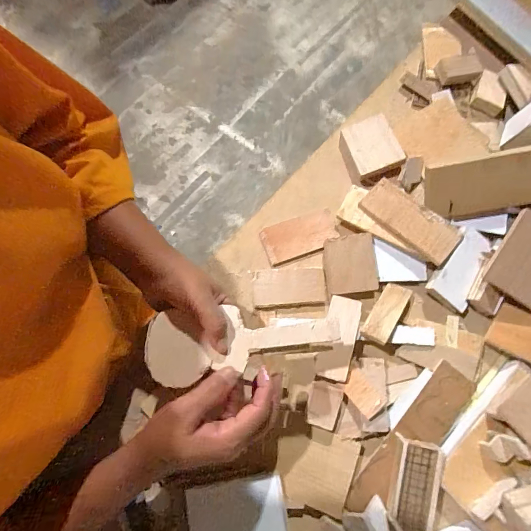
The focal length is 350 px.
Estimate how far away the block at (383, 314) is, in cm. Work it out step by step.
Opposite edges: (400, 286), (370, 341)
Real size: about 7.9 cm
Apparent size = sqrt((400 - 370)^2 + (341 - 286)^2) = 63 px
Depth = focal length * real size / apparent size = 350 * 7.9 / 63 = 43.9 cm
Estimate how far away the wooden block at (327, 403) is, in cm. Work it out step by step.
Opposite edges: (329, 383), (318, 427)
Real size: about 5.3 cm
Apparent size = sqrt((329 - 318)^2 + (427 - 383)^2) = 45 px
Depth = focal length * real size / apparent size = 350 * 5.3 / 45 = 41.2 cm
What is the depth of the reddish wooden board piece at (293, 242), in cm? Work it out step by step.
Opposite edges: (263, 248), (335, 221)
Real size: about 10.4 cm
Apparent size = sqrt((335 - 263)^2 + (248 - 221)^2) = 77 px
Depth = focal length * real size / apparent size = 350 * 10.4 / 77 = 47.3 cm
